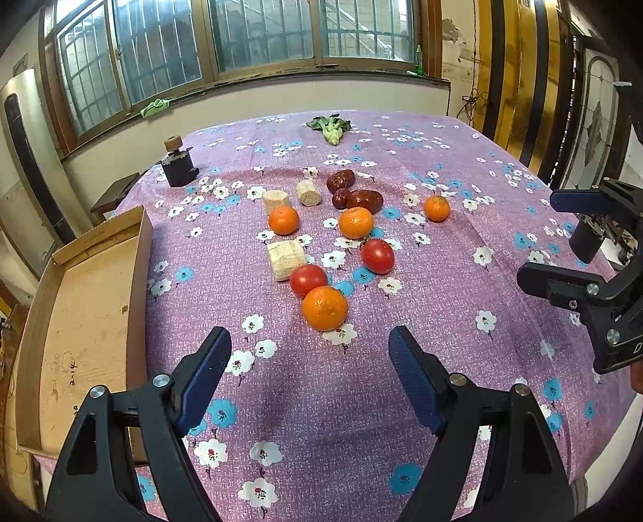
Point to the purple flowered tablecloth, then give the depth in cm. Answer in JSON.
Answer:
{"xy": [462, 353], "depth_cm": 16.0}

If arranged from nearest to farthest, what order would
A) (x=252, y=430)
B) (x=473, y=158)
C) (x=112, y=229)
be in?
1. (x=252, y=430)
2. (x=112, y=229)
3. (x=473, y=158)

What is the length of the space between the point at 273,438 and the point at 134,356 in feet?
0.391

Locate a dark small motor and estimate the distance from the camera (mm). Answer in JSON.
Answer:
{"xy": [179, 164], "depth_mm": 373}

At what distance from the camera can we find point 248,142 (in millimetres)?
514

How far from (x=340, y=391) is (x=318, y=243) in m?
0.152

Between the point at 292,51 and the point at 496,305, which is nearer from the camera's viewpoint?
the point at 496,305

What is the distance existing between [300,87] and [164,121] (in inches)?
32.52

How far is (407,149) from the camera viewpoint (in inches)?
16.83

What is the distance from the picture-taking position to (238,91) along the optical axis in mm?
1073

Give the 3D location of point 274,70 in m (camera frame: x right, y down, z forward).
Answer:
(-0.200, -1.107, 1.096)

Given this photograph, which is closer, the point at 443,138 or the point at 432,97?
the point at 443,138

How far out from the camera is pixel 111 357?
6.46 inches

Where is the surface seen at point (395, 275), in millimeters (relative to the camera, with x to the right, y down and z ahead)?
(80, 11, 221)

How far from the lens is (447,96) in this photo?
106.3 centimetres

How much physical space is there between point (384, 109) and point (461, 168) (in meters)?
1.069

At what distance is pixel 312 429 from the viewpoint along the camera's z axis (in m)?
0.136

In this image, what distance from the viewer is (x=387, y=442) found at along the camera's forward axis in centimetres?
12.5

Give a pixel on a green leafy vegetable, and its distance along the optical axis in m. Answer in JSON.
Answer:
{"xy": [330, 125], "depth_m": 0.482}

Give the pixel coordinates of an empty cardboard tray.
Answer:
(80, 321)

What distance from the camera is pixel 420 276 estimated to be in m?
0.219
